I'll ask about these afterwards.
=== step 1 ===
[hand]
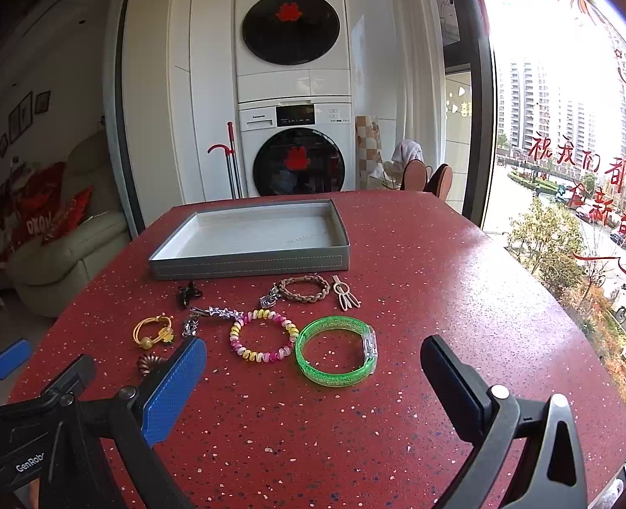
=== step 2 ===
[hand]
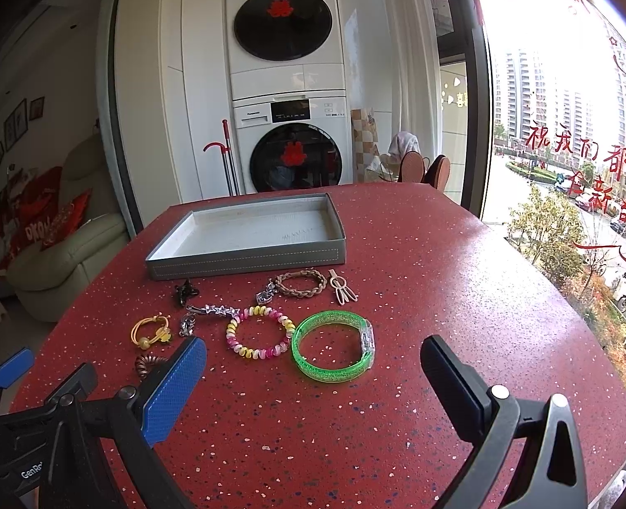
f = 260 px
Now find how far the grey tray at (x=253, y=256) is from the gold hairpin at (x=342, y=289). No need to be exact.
0.12 m.

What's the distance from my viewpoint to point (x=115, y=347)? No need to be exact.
0.22 m.

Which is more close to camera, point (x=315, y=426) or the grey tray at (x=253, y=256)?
Point (x=315, y=426).

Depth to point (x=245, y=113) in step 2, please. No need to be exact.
1.15 m.

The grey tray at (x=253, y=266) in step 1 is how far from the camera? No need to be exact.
0.33 m.

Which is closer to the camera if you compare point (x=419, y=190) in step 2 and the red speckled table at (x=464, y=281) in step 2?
The red speckled table at (x=464, y=281) in step 2.

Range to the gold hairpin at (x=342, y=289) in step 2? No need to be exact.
0.29 m.

